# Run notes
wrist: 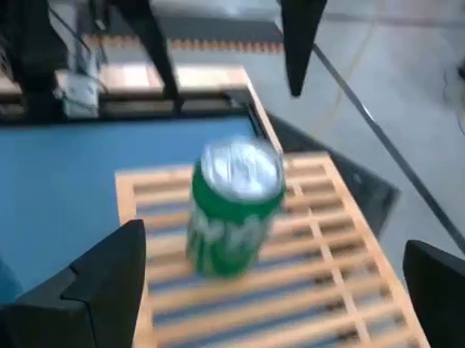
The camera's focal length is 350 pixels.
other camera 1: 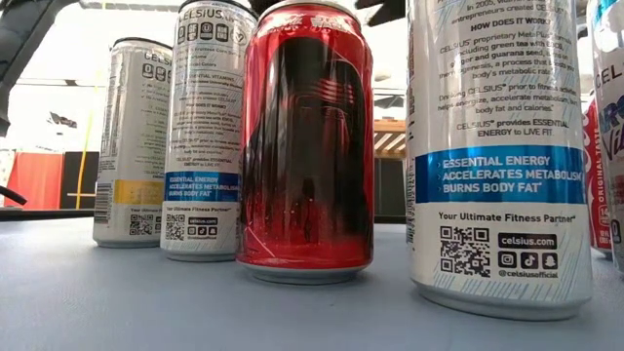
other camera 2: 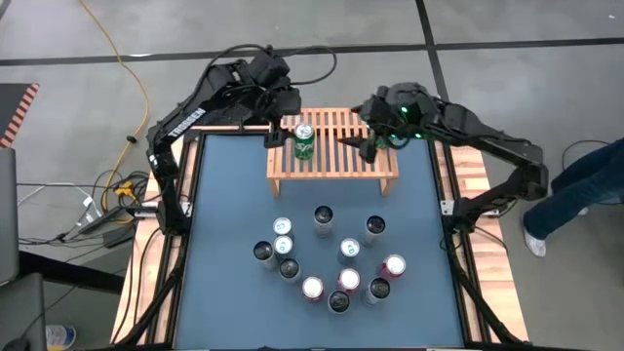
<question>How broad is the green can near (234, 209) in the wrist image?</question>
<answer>About 6.1 cm.</answer>
